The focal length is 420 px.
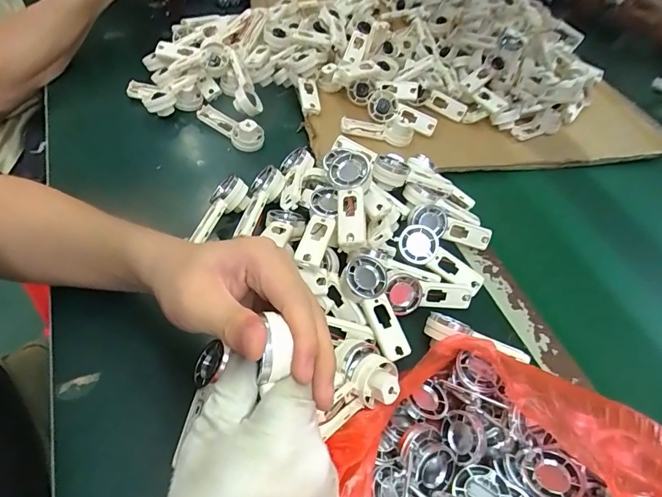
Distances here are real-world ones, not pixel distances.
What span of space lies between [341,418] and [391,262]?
15.5cm

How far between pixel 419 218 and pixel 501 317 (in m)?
0.13

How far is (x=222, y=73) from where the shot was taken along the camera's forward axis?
574 millimetres

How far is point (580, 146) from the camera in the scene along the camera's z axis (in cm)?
59.8

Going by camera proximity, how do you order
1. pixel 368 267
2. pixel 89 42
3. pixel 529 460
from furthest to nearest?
1. pixel 89 42
2. pixel 368 267
3. pixel 529 460

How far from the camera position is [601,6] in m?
0.81

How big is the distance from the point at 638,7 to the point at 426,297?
769mm

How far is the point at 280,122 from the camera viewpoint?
574 millimetres

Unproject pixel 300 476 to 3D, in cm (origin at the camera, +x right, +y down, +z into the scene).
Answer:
(-1.4, 10.8, 19.8)

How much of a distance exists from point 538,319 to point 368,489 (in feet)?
0.84

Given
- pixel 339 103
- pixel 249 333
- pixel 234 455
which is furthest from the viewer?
pixel 339 103

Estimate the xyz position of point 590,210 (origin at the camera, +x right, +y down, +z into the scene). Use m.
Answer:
(0.378, -0.056, 0.609)

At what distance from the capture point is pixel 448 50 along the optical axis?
2.248 feet

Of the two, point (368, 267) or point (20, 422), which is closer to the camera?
point (368, 267)

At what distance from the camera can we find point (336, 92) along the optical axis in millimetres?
582

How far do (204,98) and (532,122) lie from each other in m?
0.47

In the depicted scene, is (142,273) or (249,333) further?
(142,273)

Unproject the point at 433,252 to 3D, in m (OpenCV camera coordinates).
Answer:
(0.104, 0.004, 0.425)

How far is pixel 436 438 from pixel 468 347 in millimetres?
79

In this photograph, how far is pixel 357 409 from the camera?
1.058ft

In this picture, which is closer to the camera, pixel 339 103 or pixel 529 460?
pixel 529 460

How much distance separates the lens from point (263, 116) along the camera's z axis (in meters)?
0.58

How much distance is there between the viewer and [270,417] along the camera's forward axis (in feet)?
0.68
